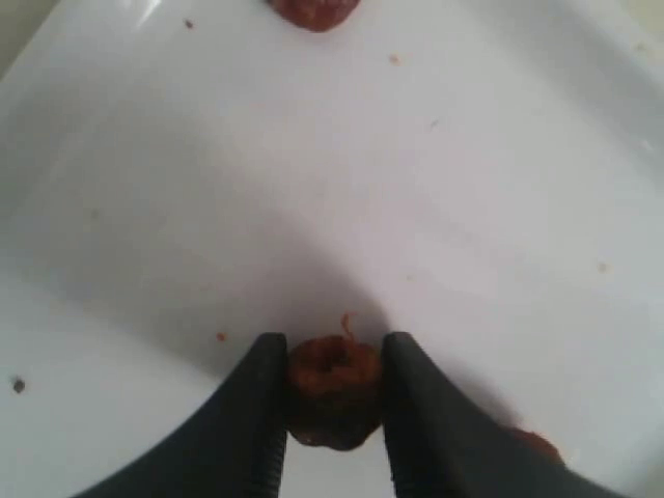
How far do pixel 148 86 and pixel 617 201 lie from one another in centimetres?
11.3

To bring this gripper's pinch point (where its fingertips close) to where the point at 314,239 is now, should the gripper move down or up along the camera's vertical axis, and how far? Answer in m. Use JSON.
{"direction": "up", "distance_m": 0.031}

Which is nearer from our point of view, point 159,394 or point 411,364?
point 411,364

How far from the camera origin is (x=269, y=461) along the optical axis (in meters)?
0.093

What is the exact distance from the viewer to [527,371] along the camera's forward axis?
126 millimetres

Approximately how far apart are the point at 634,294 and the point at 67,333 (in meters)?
0.139

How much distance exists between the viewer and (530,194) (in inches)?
4.79

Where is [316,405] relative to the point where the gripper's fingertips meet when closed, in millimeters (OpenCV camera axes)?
(-4, 3, -13)

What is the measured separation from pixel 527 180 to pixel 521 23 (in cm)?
3.5

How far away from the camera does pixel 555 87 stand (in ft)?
0.389

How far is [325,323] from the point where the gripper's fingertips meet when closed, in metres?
0.012

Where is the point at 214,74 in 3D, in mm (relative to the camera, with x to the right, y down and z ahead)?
(-27, -36, 121)

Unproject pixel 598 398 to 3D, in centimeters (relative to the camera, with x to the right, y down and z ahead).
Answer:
(6.5, 4.2, 12.6)

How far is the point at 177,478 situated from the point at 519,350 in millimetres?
89

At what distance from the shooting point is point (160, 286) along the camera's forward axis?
12.7 centimetres

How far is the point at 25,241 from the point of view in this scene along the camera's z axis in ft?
0.415

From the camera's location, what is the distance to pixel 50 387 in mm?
131

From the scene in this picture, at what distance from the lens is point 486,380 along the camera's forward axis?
12.7 cm

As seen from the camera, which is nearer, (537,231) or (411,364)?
(411,364)

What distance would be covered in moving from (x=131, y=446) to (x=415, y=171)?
0.100 meters

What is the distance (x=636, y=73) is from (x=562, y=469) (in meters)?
0.089

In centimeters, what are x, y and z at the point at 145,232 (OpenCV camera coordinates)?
(-4.5, 0.1, 12.5)

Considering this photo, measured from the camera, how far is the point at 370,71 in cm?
12.0

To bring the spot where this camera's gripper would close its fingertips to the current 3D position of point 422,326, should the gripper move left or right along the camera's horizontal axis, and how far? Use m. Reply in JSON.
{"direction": "right", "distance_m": 0.021}

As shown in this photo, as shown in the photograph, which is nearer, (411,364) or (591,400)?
(411,364)
